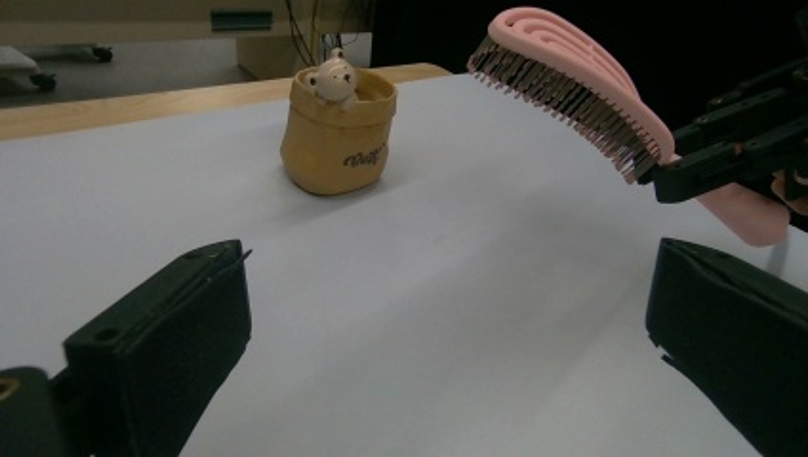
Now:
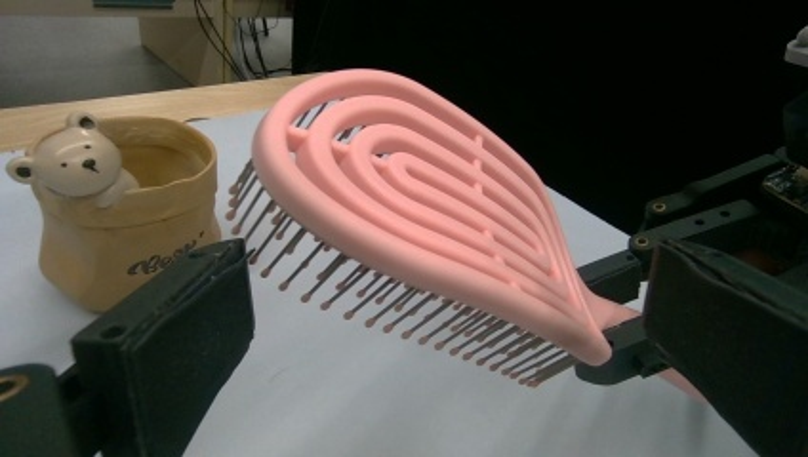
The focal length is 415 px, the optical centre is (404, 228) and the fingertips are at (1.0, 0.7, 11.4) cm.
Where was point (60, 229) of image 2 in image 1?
[311, 128]
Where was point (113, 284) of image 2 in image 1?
[335, 171]
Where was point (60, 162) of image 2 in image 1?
[332, 75]
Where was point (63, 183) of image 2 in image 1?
[330, 90]
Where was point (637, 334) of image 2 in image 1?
[699, 155]
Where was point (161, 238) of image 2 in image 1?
[364, 141]
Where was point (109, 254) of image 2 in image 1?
[338, 147]
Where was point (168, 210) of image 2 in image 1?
[373, 119]
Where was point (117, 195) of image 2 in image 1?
[351, 103]
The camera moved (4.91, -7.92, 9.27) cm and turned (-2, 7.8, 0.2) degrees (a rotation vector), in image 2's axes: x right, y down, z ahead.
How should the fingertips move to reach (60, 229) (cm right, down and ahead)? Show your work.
Match in image 1: (311, 128)
Lens distortion: small
Corrected for the turn = (311, 128) rotated by (2, -7.8, -0.2) degrees = (248, 108)
Disparity in x = 248 - 60 = 188 px
Pixels from centre = 248 - 404 = -156 px
Depth = (focal length · move right - pixels from centre · move ahead) / disparity = (415 · 4.91 - (-156) · 9.27) / 188 = (2037.65 - (-1446.12)) / 188 = 3483.77 / 188 = 18.5 cm
Right of the camera ≈ -15.5 cm
Down from the camera ≈ 0.0 cm
From the fingertips = (right, down, depth) - fingertips = (-15.5, 0.0, 18.5) - (1.0, 0.7, 11.4) = (-16.5, -0.7, 7.1) cm
Between the fingers? no
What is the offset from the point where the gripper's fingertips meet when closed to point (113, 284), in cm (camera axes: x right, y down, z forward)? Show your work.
Match in image 1: (335, 171)
Lens distortion: small
Corrected for the turn = (335, 171) rotated by (2, -7.8, -0.2) degrees = (274, 154)
Disparity in x = 274 - 113 = 161 px
Pixels from centre = 274 - 404 = -130 px
Depth = (focal length · move right - pixels from centre · move ahead) / disparity = (415 · 4.91 - (-130) · 9.27) / 161 = (2037.65 - (-1205.1)) / 161 = 3242.75 / 161 = 20.1 cm
Right of the camera ≈ -14.2 cm
Down from the camera ≈ 2.8 cm
From the fingertips = (right, down, depth) - fingertips = (-14.2, 2.8, 20.1) - (1.0, 0.7, 11.4) = (-15.2, 2.1, 8.7) cm
Between the fingers? no
